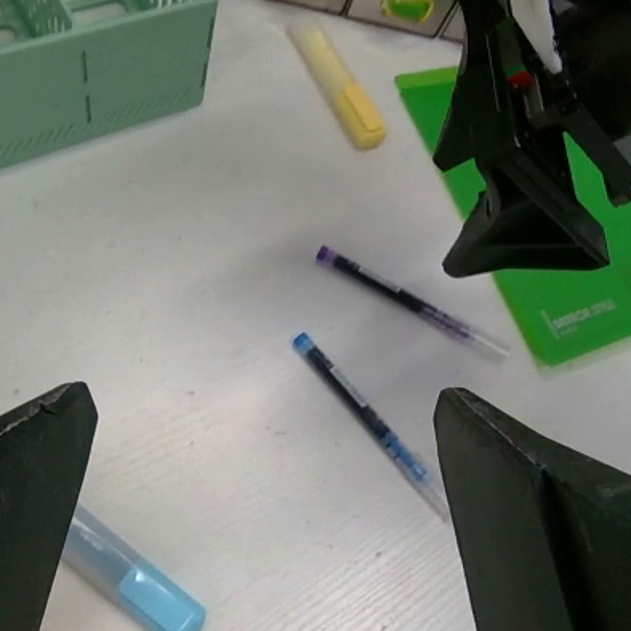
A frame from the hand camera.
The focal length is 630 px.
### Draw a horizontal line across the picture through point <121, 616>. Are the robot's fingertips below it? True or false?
false

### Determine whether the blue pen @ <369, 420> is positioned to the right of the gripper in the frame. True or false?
true

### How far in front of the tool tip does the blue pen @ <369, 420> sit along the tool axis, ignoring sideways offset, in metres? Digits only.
0.113

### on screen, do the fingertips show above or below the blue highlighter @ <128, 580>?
above

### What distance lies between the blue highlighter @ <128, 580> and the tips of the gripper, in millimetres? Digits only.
202

